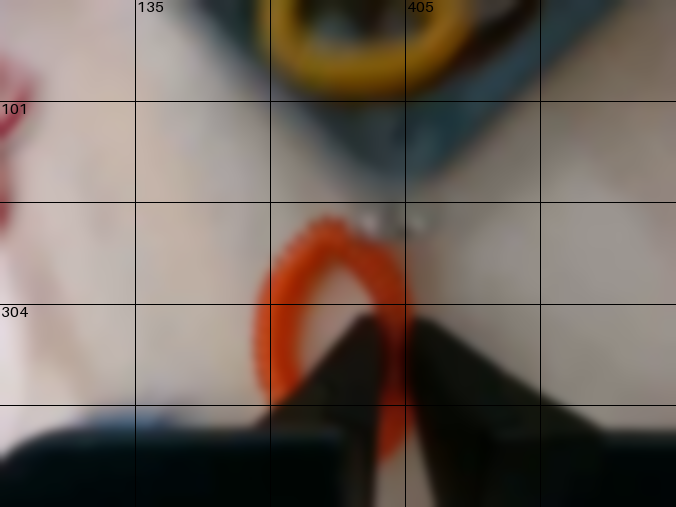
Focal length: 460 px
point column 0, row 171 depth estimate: 12.5 centimeters.
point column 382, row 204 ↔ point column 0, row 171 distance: 10.4 centimeters.
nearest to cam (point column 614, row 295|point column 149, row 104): Point column 614, row 295.
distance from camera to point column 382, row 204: 10.4 centimeters.
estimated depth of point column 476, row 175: 10.0 centimeters.
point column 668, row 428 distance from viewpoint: 8.7 centimeters.
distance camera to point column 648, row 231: 9.2 centimeters.
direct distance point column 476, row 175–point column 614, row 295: 3.8 centimeters.
